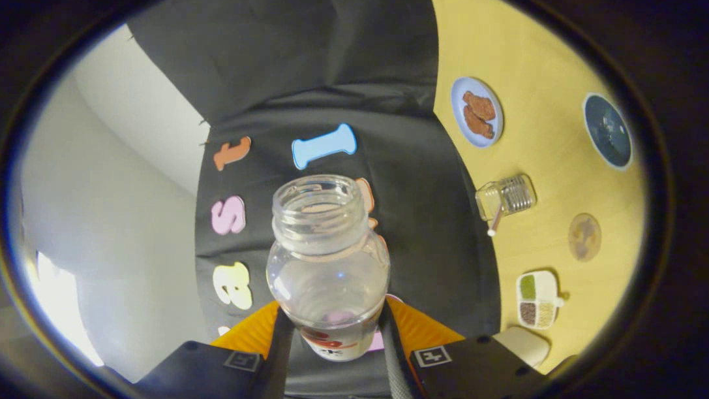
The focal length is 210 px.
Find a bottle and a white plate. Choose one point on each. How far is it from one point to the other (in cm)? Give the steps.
Bottle: pixel (328, 264), depth ≈ 8.9 cm
White plate: pixel (470, 85), depth ≈ 35.4 cm
Gap across the image ≈ 51.2 cm
Depth gap = 35.4 − 8.9 = 26.5 cm
Total distance = √(gap across the image² + depth gap²) = √(51.2² + 26.5²) = 57.7 cm
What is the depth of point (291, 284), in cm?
9.2
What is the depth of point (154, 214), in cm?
155.9
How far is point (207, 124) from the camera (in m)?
1.306
